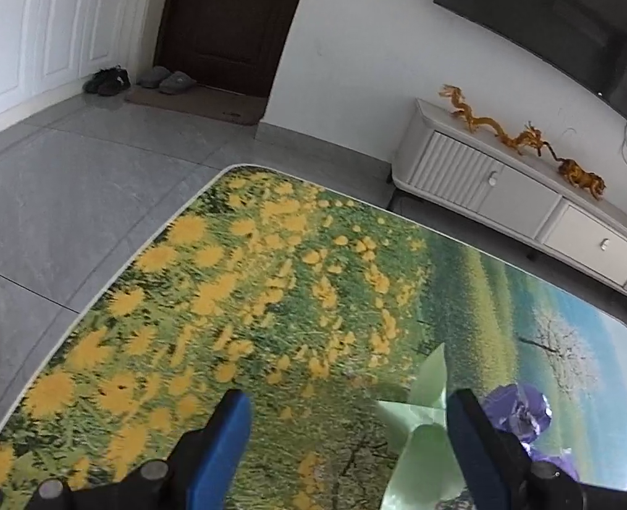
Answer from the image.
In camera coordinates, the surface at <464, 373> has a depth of 0.26 m.
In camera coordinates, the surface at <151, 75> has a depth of 1.95 m.
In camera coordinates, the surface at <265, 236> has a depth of 0.32 m.
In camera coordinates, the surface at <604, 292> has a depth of 1.55 m.
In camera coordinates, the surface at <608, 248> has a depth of 1.29 m.
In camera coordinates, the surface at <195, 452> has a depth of 0.08 m.
